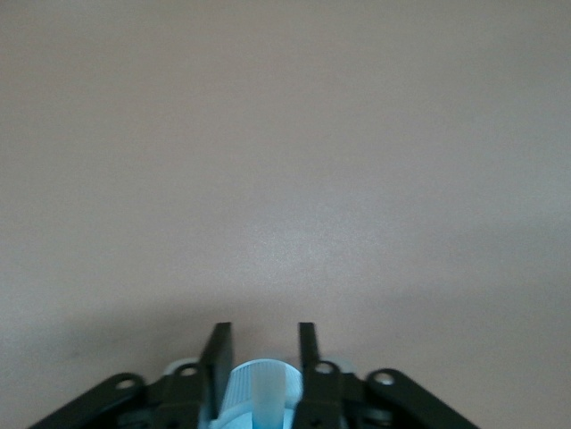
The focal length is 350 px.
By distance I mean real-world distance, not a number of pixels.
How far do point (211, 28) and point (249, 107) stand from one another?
0.283ft

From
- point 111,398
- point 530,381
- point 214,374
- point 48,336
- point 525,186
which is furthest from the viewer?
point 525,186

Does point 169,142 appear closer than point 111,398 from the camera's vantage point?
No

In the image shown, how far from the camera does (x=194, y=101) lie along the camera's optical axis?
0.983ft

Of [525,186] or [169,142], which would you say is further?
[525,186]

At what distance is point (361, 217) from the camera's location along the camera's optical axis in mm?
294

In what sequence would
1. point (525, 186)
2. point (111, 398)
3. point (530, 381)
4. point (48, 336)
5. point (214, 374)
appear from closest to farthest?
point (111, 398), point (214, 374), point (48, 336), point (530, 381), point (525, 186)

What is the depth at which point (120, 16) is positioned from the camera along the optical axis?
1.014 feet

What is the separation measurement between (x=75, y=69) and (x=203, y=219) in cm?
17.4

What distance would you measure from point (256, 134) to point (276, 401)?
20.6 centimetres

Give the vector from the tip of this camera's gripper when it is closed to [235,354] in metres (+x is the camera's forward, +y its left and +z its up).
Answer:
(0.100, 0.029, -0.046)

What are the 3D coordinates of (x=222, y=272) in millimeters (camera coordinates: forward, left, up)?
(274, 52, -45)

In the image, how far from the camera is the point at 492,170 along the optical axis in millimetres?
314

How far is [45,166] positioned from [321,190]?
22.6 cm

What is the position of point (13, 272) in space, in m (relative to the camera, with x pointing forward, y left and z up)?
(0.260, 0.208, -0.043)

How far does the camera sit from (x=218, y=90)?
30.4 centimetres

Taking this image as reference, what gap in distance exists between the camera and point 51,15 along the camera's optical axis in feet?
0.994

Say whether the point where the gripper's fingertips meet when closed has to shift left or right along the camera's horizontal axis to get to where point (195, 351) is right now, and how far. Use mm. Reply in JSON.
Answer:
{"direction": "left", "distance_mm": 59}

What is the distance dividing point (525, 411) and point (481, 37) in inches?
13.42

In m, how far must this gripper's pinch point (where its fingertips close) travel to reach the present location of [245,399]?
0.047

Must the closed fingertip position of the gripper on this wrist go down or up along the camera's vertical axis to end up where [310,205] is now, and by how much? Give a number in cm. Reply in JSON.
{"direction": "up", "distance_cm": 6.9}

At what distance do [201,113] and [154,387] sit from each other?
0.235 metres

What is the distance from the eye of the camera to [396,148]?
0.309 metres

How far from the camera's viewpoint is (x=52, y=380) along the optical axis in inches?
9.78

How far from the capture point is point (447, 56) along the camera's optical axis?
332mm

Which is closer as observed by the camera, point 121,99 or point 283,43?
point 121,99

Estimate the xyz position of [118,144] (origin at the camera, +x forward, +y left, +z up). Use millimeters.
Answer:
(286, 141, 60)
